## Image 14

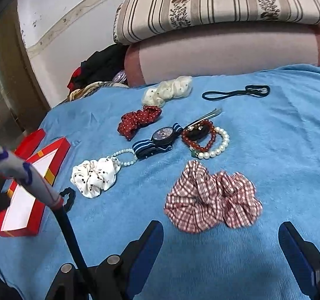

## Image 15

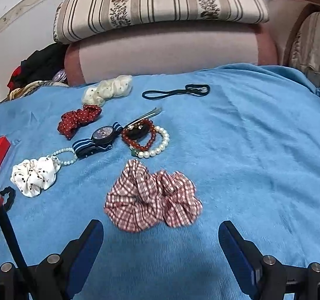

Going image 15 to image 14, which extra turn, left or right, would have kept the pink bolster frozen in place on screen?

Right.

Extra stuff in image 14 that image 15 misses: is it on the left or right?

Left.

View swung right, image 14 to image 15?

Yes.

